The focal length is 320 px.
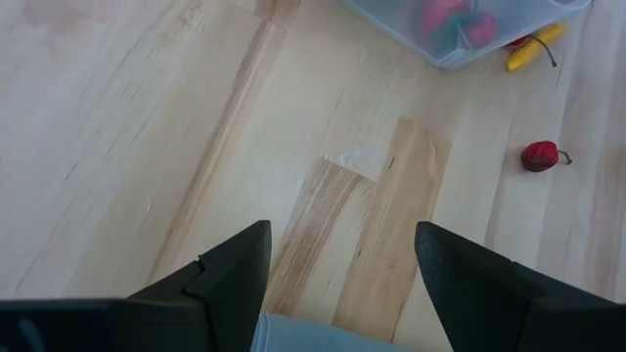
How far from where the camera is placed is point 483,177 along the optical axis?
22.1 cm

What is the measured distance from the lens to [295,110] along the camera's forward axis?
0.19 meters

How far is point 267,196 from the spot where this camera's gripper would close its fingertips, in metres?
0.08

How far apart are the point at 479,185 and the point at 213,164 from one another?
177 millimetres

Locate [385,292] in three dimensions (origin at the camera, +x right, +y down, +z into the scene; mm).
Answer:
(42, 68, 190)

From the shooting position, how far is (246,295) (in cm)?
8.0

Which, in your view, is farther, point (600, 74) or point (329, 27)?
point (600, 74)

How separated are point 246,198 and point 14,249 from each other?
10.7 centimetres

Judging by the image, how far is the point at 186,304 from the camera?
0.179 ft

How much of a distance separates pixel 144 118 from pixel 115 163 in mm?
27

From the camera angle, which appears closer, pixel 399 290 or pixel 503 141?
pixel 399 290

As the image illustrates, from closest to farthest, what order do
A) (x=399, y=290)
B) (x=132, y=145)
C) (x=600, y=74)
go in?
(x=132, y=145) → (x=399, y=290) → (x=600, y=74)

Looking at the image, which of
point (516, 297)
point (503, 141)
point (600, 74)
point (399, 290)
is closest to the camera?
point (516, 297)

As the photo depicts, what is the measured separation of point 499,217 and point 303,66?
0.17 m

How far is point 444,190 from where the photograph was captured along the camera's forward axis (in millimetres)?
211

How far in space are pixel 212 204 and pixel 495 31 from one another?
0.19 meters

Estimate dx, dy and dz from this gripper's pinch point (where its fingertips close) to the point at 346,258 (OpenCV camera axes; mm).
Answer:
(8, 28, 77)

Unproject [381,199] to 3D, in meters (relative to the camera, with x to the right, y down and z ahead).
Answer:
(0.041, 0.013, 0.198)

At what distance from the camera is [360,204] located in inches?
7.61

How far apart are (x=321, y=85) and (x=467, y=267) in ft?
0.48

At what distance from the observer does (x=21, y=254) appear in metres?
0.14

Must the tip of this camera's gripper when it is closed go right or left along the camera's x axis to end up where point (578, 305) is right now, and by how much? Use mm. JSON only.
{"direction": "right", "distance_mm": 36}

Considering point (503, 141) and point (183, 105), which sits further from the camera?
point (503, 141)

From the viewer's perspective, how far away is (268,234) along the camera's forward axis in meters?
0.10

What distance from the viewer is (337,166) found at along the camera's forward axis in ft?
0.63

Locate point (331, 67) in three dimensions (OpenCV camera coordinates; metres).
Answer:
(0.010, -0.070, 0.200)

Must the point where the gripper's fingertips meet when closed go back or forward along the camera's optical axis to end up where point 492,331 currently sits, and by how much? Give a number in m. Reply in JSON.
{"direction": "back", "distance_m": 0.042}
